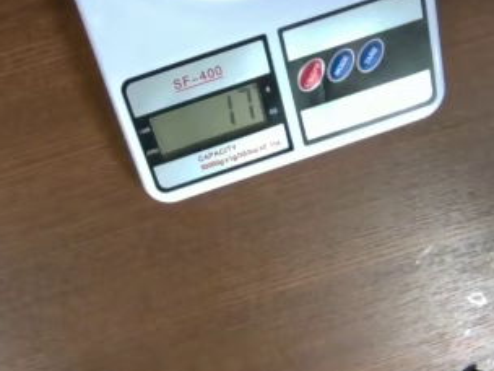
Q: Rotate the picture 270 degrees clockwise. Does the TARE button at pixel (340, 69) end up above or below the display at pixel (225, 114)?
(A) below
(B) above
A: (B) above
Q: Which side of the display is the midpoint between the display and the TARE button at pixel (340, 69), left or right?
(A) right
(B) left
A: (A) right
